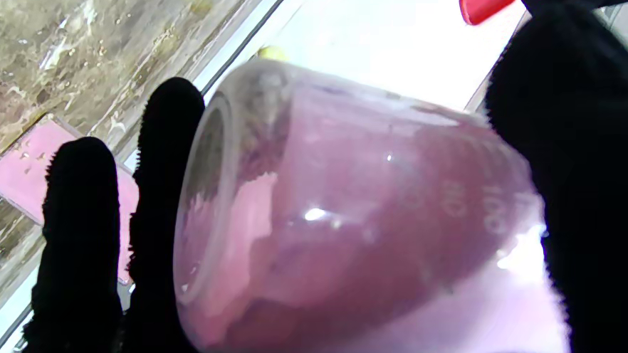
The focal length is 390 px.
In the actual world, the spot at pixel (267, 44) is how far from the spot at pixel (438, 83)? Tell me briefly.
10.2 inches

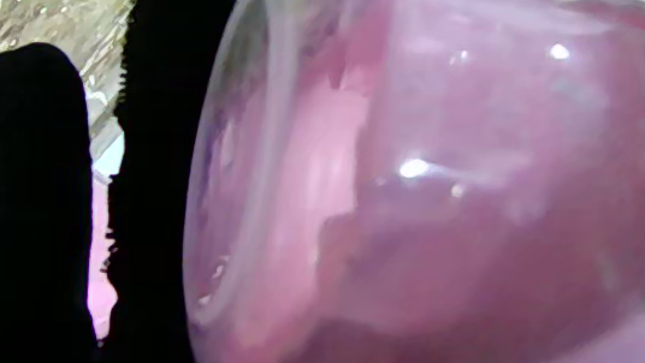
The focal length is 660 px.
In the actual world, the spot at pixel (367, 147) is how far from the spot at pixel (23, 154)? Tell me briefly.
2.9 inches

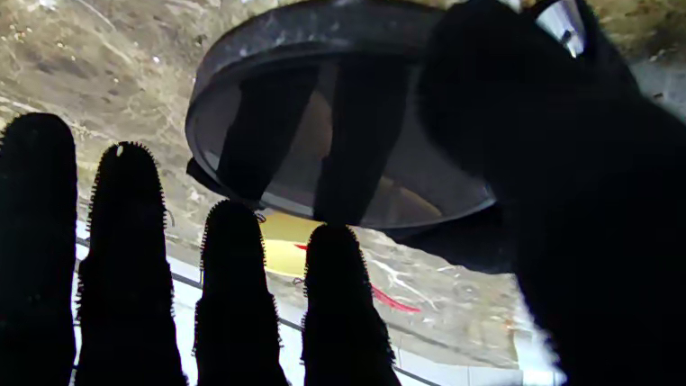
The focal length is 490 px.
In the actual world, the spot at pixel (375, 177) is how far from the spot at pixel (168, 34)? Tell me briefly.
5.8 inches

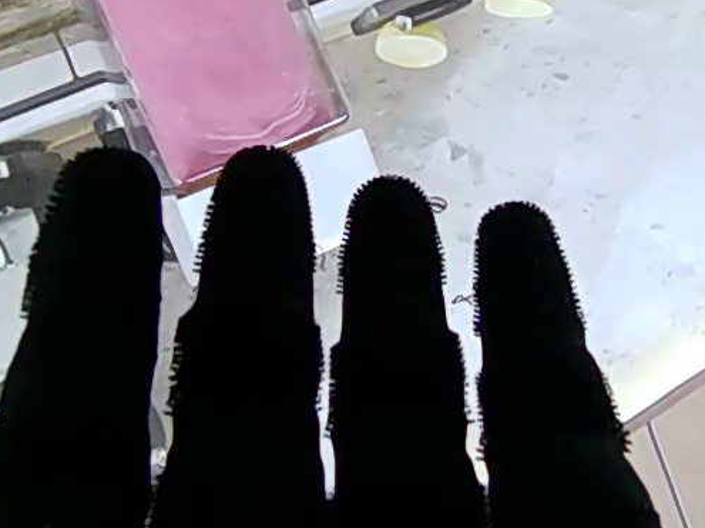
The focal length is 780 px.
In the actual world, the spot at pixel (113, 0) is how far from the spot at pixel (333, 123)? Tell me briefly.
2.7 inches

